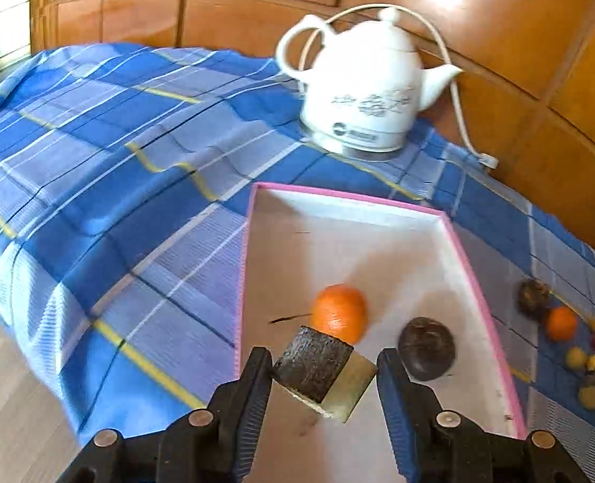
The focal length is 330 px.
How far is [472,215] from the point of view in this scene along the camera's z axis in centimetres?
37.0

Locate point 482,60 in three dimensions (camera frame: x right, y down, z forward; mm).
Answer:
(289, -304, 406)

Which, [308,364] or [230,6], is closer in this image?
[308,364]

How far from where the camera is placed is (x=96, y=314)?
19.7 centimetres

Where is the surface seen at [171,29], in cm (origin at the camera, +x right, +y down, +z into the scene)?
(-31.8, -52.8, 63.7)

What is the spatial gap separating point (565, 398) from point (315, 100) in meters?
0.446

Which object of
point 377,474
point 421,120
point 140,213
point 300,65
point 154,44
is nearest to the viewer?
point 377,474

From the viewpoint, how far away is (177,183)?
0.919 ft

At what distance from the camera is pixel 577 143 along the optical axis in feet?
1.256

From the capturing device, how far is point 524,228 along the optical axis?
39.6cm

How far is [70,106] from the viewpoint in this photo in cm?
40.8

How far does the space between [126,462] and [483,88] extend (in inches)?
23.52

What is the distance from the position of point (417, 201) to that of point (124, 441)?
1.183 feet

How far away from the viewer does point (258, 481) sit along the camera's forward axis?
5.71 inches

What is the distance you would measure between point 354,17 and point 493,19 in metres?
0.236

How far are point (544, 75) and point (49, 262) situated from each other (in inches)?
26.47

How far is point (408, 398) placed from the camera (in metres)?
0.078

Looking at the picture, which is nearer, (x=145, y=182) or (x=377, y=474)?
(x=377, y=474)

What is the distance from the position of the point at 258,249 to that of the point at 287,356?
0.155m

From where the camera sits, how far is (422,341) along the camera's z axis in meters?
0.202

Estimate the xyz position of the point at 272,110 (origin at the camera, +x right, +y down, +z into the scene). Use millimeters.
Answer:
(-39, -190, 447)

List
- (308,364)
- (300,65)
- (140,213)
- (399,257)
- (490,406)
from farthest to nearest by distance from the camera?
1. (300,65)
2. (399,257)
3. (140,213)
4. (490,406)
5. (308,364)

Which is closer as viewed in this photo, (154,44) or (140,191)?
(140,191)
